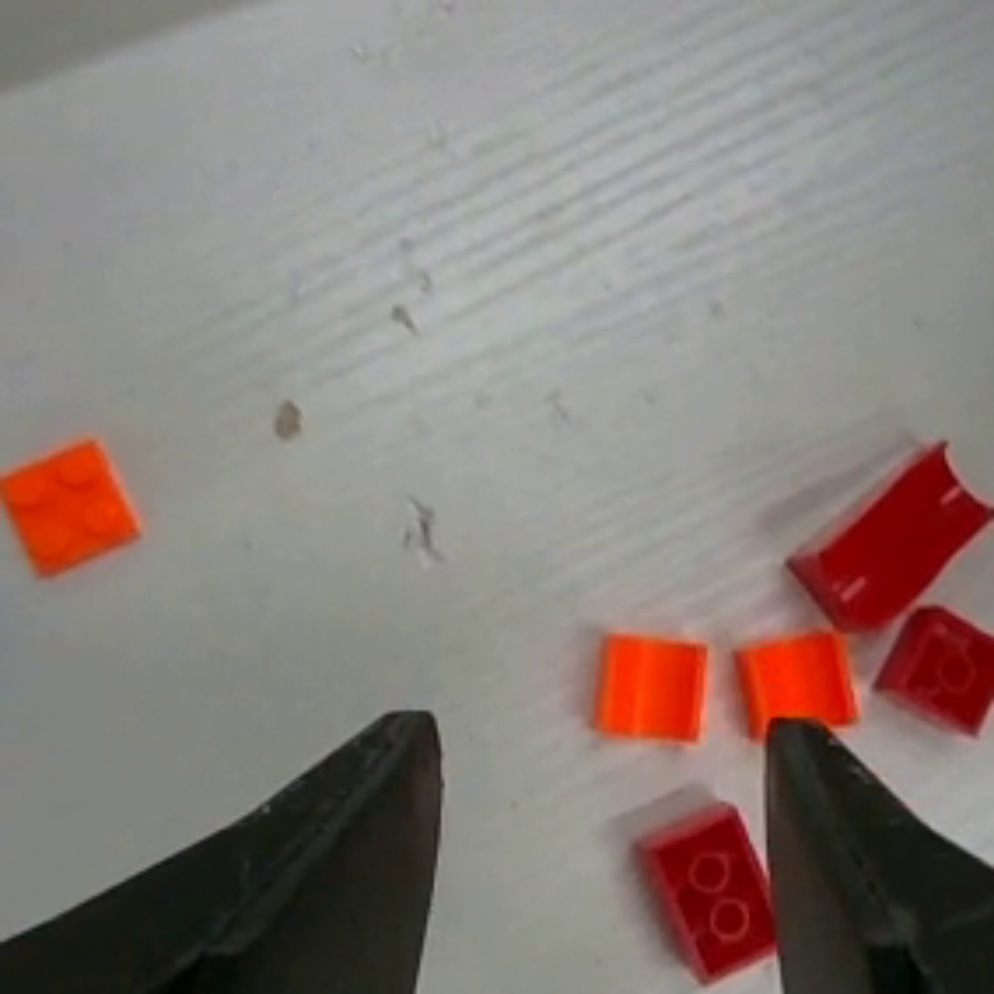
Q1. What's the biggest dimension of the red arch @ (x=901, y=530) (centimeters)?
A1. 3.2

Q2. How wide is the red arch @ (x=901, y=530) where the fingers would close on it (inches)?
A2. 0.7

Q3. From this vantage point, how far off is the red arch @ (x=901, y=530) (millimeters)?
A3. 220

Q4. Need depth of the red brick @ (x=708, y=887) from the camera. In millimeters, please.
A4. 214

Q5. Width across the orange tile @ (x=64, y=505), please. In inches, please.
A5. 0.7

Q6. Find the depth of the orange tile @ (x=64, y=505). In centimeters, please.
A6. 20.6

